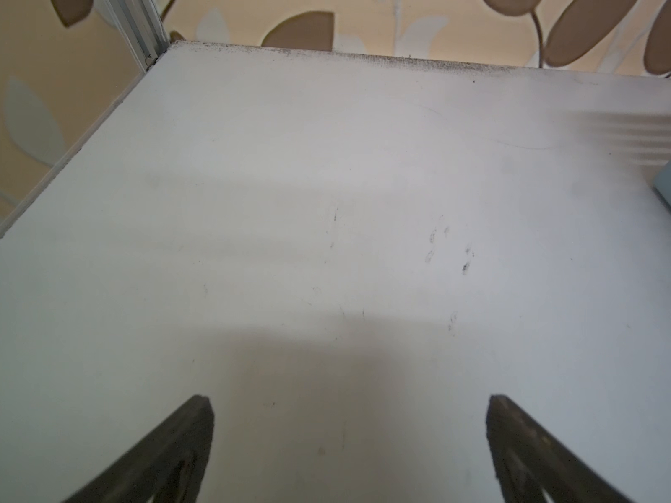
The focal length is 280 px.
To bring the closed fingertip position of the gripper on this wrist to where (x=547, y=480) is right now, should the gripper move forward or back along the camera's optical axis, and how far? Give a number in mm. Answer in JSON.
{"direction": "back", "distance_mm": 31}

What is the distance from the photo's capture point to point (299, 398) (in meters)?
0.147

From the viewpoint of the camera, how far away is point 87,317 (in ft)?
0.567

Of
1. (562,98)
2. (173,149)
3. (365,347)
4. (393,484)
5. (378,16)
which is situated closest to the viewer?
(393,484)

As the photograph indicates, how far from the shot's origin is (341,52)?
1.218 ft

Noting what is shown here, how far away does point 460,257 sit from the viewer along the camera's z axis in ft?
0.618

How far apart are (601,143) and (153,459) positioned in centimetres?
37.5

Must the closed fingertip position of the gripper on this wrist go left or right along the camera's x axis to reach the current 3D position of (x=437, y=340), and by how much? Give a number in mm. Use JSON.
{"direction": "right", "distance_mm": 54}

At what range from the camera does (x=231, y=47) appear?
0.349 metres

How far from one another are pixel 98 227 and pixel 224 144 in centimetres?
11.1

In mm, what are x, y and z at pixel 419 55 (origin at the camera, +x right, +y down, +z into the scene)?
(111, -240, 360)

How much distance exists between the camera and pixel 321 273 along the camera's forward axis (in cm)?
18.5

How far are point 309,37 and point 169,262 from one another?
0.329m

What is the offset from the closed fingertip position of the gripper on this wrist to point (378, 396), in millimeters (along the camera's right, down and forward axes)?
(17, 21, 51)

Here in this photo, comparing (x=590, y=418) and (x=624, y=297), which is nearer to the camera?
(x=590, y=418)

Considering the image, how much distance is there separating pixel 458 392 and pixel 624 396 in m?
0.089

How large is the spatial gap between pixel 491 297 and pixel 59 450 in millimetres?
238

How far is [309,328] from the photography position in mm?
166

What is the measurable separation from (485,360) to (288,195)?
0.169 meters

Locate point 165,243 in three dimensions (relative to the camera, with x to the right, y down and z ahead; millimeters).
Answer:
(-116, -5, 200)

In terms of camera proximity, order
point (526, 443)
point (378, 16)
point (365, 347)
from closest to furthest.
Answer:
point (526, 443)
point (365, 347)
point (378, 16)

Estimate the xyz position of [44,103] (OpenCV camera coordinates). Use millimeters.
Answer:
(-276, -132, 282)

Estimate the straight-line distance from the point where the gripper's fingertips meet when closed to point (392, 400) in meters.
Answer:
0.059

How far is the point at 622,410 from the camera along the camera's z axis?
0.454 ft

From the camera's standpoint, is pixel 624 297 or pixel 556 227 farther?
pixel 556 227

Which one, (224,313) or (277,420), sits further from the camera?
(224,313)

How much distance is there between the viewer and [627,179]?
0.738 ft
